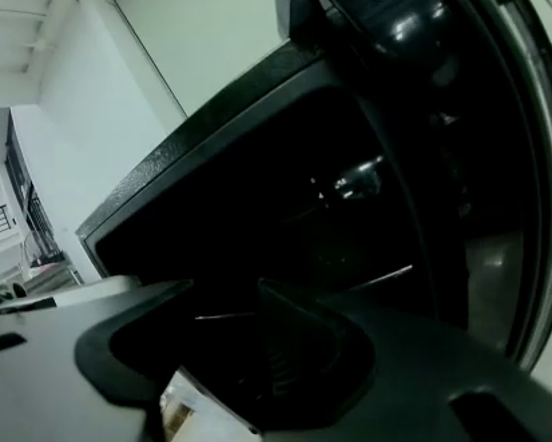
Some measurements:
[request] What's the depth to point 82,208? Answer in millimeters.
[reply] I'd estimate 1196 mm.
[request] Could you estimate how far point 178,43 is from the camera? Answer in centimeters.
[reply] I'd estimate 71.4 cm.
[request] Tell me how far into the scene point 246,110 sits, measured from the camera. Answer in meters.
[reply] Roughly 0.103 m.
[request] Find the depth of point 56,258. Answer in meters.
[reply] It's roughly 1.589 m from the lens.
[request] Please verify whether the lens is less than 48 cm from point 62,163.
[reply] No
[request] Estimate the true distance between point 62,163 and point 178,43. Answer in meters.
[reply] Looks like 1.448 m.
